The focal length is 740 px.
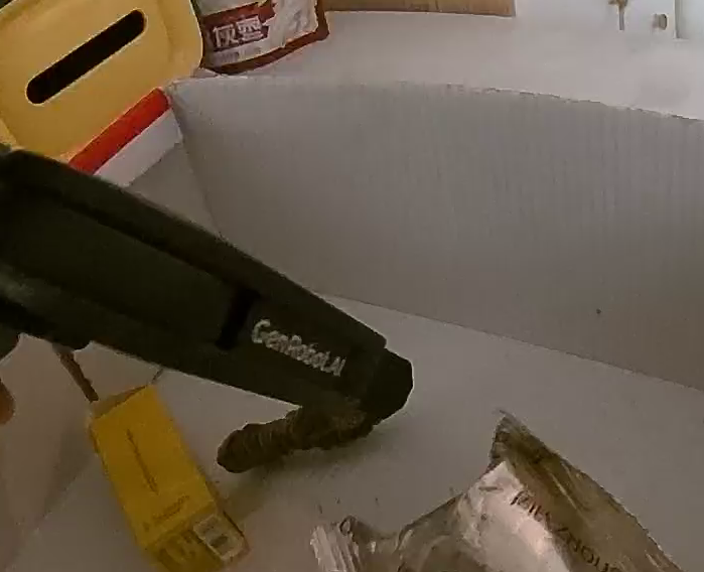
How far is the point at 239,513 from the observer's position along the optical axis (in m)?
0.26

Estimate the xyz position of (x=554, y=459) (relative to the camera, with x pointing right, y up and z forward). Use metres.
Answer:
(0.055, -0.046, 0.196)

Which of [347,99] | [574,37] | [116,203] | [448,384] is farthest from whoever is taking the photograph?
[574,37]

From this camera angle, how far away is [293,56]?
0.56 meters

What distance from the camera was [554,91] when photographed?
437mm

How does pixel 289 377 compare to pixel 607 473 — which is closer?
pixel 289 377

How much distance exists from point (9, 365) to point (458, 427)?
168 mm

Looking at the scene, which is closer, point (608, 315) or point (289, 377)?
point (289, 377)

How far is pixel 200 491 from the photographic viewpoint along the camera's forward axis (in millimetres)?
236

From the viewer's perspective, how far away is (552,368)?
27.7 centimetres

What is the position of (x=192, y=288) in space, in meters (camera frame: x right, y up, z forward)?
(-0.021, 0.000, 0.101)

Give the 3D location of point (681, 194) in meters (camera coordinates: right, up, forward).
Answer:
(0.097, 0.030, 0.210)

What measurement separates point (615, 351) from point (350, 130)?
125mm

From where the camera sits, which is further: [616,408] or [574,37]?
[574,37]

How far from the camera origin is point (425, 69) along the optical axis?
1.612 feet

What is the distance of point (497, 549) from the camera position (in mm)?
183

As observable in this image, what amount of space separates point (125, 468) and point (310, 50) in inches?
15.56

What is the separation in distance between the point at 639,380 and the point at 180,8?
0.40 meters

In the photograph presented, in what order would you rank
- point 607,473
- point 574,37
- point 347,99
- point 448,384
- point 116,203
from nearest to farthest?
point 116,203 → point 607,473 → point 347,99 → point 448,384 → point 574,37

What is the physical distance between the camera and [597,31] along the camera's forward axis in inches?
19.12

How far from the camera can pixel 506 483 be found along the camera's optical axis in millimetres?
193

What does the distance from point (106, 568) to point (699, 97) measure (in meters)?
0.40

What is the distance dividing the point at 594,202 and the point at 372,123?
0.08 meters
